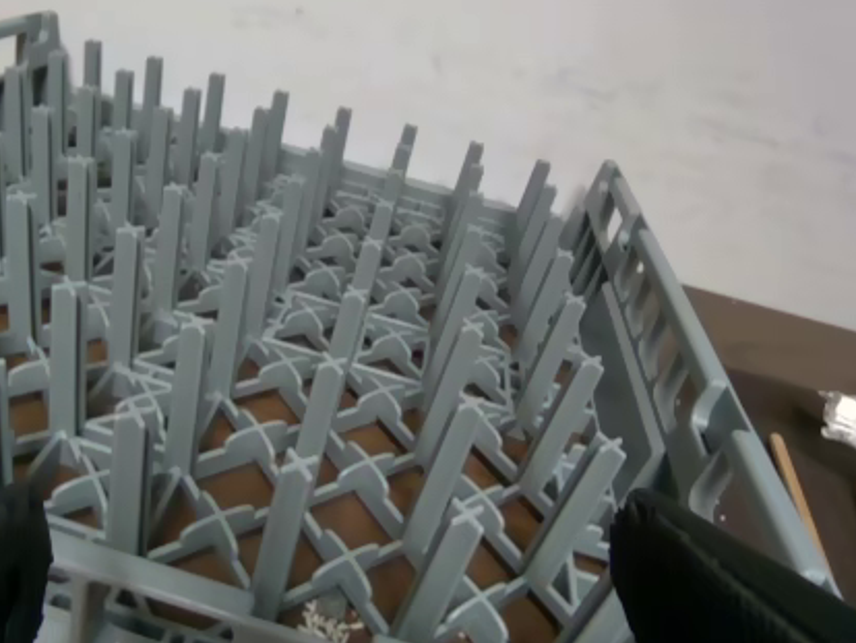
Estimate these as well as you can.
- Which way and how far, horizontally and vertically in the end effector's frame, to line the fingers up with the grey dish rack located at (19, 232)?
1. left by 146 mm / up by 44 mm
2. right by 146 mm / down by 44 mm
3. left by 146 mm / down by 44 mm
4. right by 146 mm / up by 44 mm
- 3. left by 146 mm / down by 44 mm
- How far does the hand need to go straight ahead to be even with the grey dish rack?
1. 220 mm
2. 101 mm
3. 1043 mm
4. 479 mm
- 1. 220 mm
